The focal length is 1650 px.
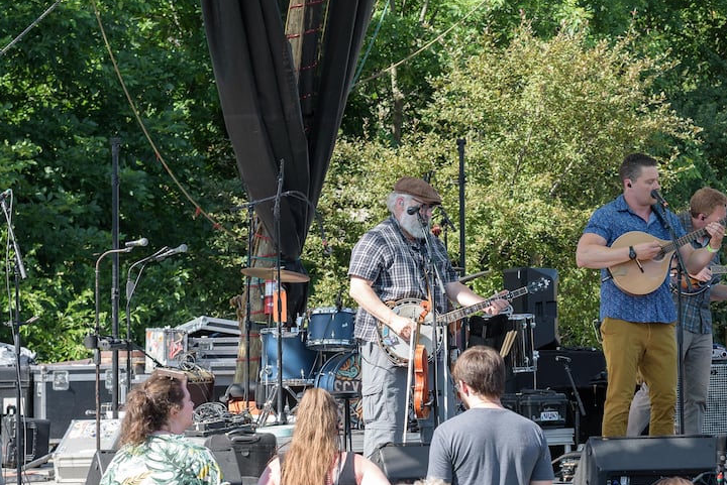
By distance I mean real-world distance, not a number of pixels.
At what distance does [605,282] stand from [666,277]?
1.08ft

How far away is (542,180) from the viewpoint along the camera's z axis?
19537 mm

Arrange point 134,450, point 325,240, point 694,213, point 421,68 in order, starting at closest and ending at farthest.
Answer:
point 134,450 → point 694,213 → point 325,240 → point 421,68

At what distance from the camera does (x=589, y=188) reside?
19984mm

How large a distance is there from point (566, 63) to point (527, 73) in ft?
2.15

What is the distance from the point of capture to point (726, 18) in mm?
27658

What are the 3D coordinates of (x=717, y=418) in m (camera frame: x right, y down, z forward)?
(2.28, 1.14, 10.54)

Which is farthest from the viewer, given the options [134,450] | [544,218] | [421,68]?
[421,68]

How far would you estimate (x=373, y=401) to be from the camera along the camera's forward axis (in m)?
8.22

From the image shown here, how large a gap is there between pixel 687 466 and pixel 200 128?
18808 mm

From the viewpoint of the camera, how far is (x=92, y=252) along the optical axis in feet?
72.1

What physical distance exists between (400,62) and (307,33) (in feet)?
38.1

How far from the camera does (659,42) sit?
24882mm

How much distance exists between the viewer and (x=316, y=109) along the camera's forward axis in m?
12.8

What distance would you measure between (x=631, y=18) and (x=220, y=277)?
7.28m

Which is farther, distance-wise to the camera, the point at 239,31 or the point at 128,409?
the point at 239,31

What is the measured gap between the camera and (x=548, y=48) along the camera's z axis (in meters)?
19.8

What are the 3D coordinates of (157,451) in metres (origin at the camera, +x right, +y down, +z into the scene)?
(-0.68, 0.69, 5.54)

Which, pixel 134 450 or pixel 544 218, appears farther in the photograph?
pixel 544 218

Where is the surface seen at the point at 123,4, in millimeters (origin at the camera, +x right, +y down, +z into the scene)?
(-3336, -3333, 23441)

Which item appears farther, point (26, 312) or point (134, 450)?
point (26, 312)

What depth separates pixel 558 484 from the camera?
9546mm

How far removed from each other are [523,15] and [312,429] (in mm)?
16070
